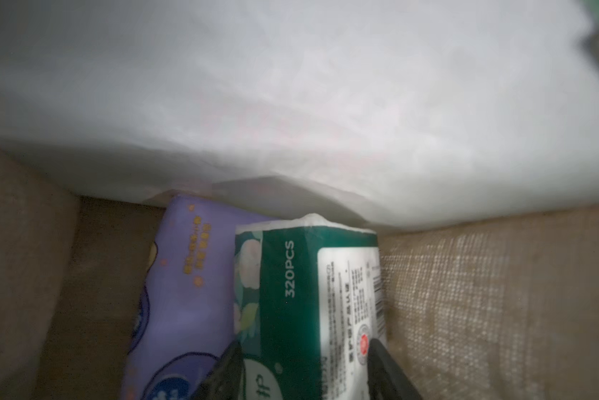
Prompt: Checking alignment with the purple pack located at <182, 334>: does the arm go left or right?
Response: left

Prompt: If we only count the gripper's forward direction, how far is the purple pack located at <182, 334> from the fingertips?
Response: 1.1 cm

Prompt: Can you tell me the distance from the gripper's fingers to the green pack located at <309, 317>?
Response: 1.9 cm

